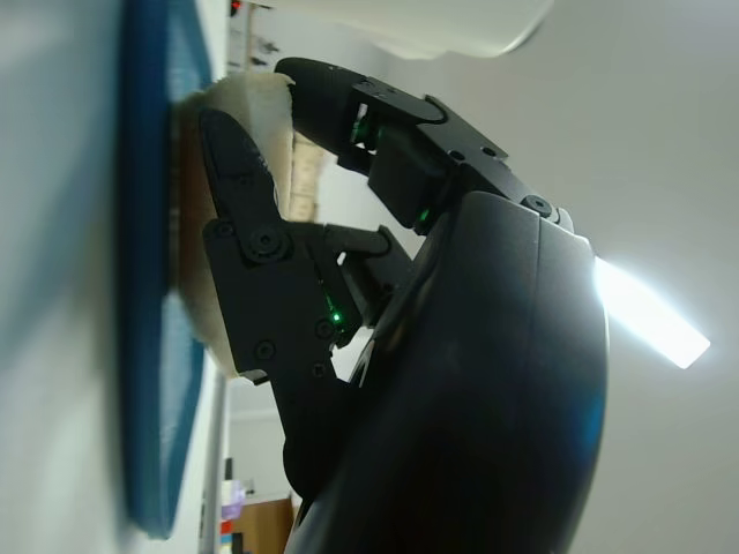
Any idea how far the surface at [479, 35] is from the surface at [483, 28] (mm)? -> Straight line: 4 mm.
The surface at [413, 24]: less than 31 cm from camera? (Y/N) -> Y.
